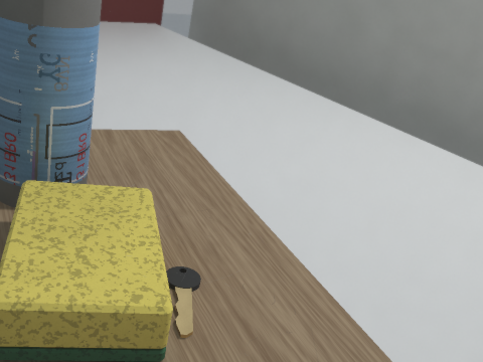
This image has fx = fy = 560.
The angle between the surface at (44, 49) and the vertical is 0°.
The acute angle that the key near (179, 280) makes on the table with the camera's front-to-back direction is 20°.
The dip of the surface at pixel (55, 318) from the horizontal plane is 90°.
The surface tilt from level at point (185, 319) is 0°.
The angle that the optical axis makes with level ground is 24°.
